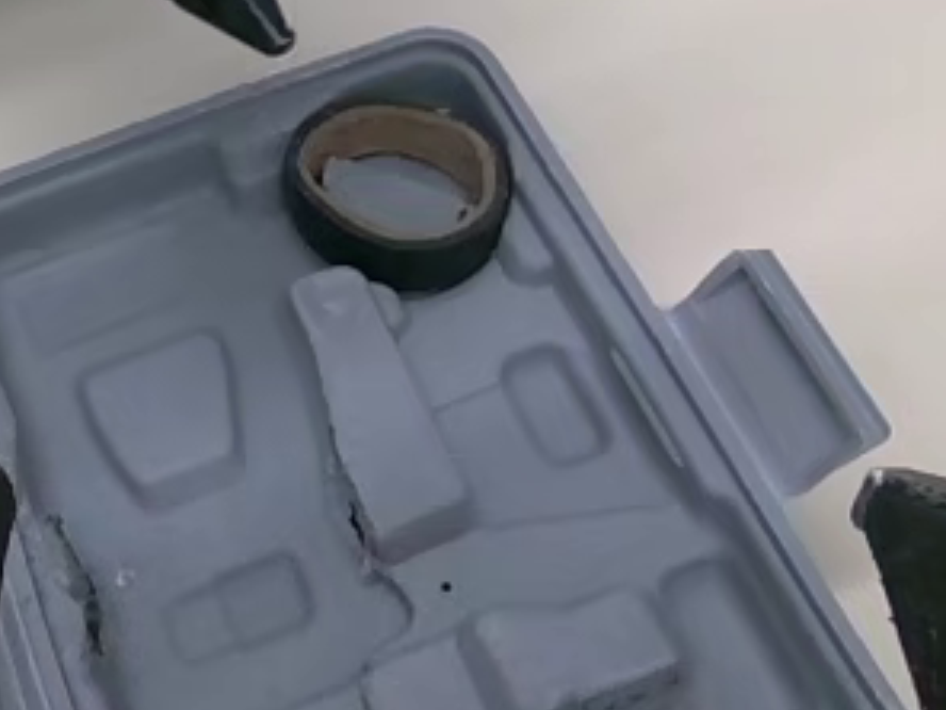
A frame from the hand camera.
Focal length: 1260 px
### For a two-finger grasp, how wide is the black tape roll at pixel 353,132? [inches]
Around 1.7 in.

